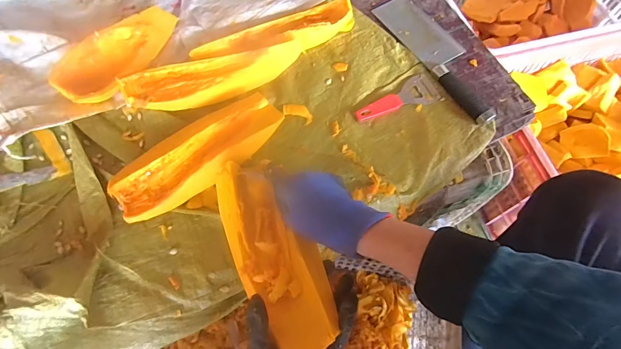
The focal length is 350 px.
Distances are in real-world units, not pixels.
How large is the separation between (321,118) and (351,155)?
83mm

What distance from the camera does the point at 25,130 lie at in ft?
1.764

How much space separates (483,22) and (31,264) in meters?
1.157

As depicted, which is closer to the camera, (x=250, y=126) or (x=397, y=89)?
(x=250, y=126)

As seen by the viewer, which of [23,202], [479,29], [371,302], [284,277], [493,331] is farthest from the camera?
[479,29]

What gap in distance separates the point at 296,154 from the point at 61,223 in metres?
0.355

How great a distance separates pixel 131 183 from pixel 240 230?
0.179 m

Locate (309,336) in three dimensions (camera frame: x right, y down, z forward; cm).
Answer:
(-0.1, 18.0, 38.1)

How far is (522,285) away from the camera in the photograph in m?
0.300

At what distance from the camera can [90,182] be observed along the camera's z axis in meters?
0.510

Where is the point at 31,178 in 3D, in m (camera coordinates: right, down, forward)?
(-0.424, 0.007, 0.528)

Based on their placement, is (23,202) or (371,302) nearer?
(23,202)

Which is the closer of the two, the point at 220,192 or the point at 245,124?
the point at 220,192

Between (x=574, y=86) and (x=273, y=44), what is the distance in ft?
2.292

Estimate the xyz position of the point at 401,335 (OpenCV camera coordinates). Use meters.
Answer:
(0.190, 0.337, 0.717)

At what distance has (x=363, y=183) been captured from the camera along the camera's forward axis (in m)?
0.536

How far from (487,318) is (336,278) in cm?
45.0

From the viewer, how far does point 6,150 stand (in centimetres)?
52.2

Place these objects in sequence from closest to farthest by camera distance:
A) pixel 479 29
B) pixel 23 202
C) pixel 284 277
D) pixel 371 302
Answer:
pixel 284 277, pixel 23 202, pixel 371 302, pixel 479 29

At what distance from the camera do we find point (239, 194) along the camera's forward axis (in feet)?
1.531

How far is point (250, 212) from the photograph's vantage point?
0.460m

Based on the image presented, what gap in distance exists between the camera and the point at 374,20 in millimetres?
670

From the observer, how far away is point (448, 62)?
24.61 inches
